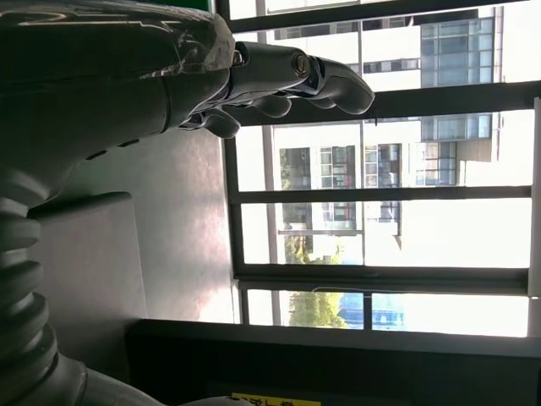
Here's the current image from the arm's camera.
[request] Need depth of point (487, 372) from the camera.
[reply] 27.1 centimetres
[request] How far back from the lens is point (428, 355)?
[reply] 28.0 centimetres
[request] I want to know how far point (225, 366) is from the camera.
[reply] 32.7 centimetres
